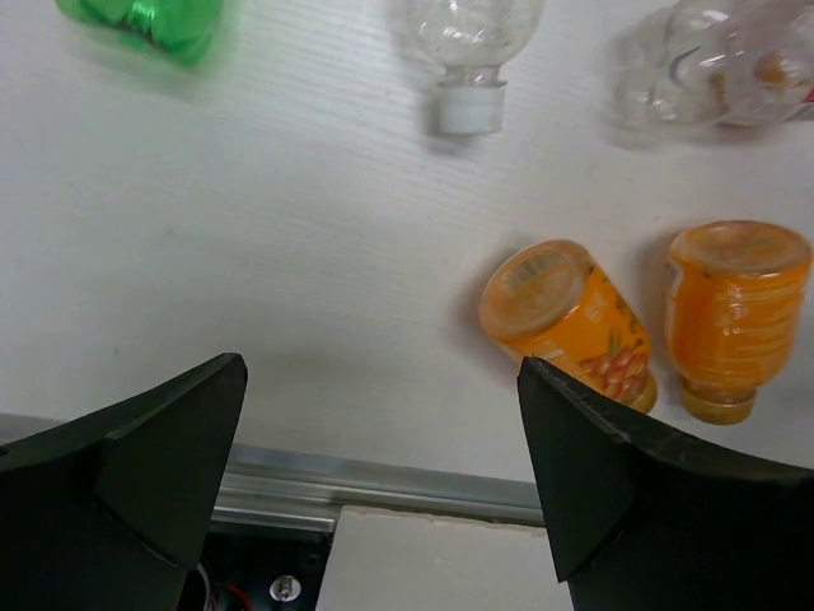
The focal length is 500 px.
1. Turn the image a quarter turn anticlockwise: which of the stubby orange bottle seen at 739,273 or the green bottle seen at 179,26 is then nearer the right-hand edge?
the stubby orange bottle
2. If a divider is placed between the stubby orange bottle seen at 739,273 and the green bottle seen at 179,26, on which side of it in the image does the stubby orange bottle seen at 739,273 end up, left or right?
right
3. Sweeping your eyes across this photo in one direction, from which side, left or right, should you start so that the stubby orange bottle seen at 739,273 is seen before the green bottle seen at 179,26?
right
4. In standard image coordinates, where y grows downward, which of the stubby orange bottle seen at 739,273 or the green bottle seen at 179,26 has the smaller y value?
the green bottle
